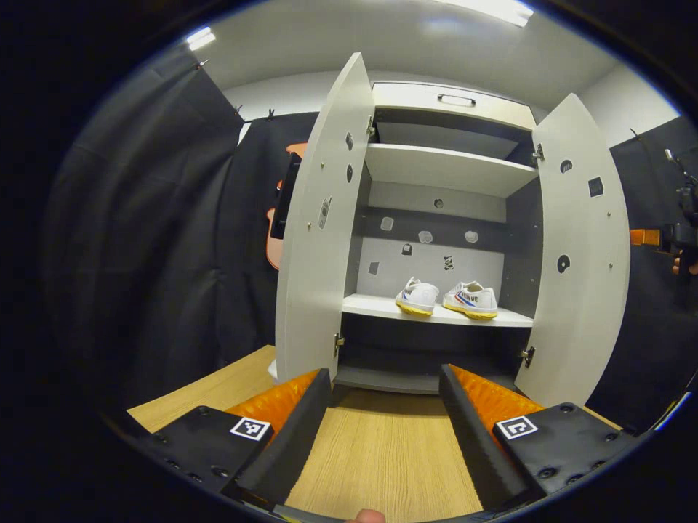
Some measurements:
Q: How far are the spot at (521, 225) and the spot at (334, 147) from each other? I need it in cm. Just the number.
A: 58.9
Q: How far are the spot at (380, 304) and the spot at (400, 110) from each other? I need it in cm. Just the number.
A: 63.3
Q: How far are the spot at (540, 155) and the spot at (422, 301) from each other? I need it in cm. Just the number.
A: 54.3
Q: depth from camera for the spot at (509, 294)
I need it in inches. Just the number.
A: 23.2
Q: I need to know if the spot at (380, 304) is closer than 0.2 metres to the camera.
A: nope
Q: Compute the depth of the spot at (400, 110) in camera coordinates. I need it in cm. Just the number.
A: 54.0
